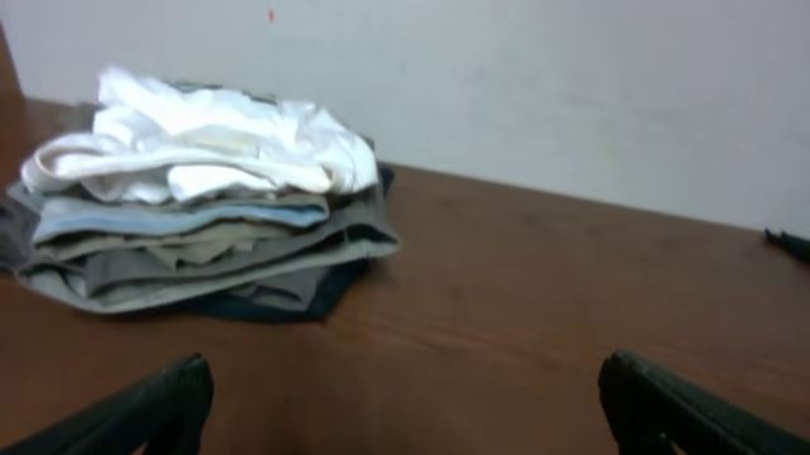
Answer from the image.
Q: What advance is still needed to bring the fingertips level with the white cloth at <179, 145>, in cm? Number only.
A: 20.8
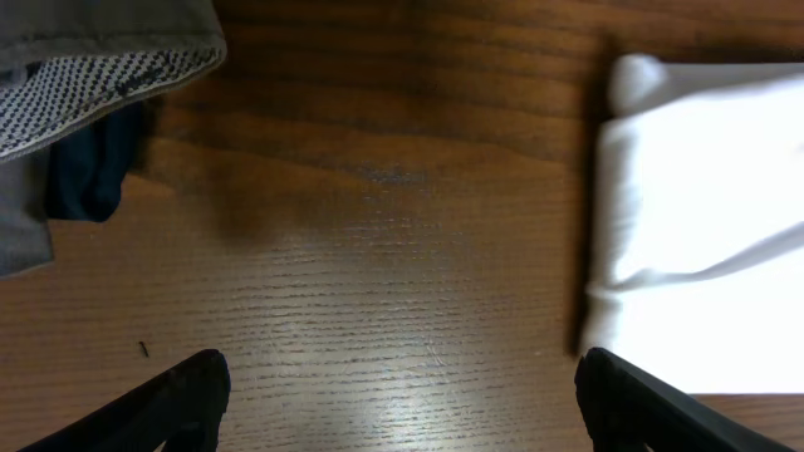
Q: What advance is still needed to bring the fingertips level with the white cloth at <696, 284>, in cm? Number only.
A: 9.5
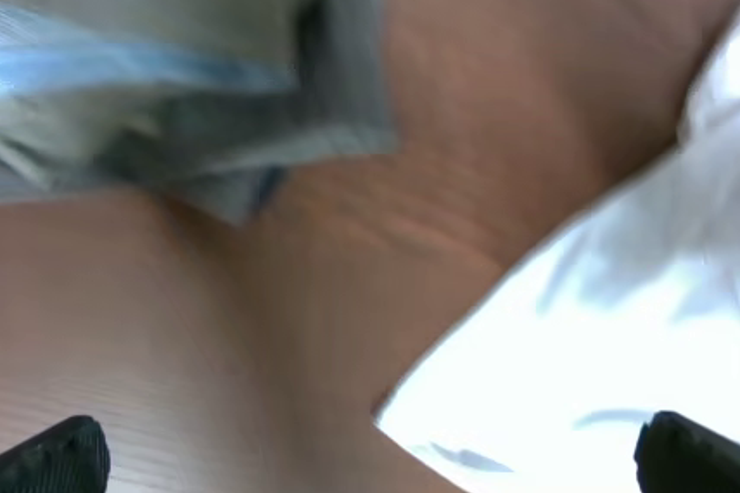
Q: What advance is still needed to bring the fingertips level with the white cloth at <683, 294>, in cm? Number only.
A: 27.6
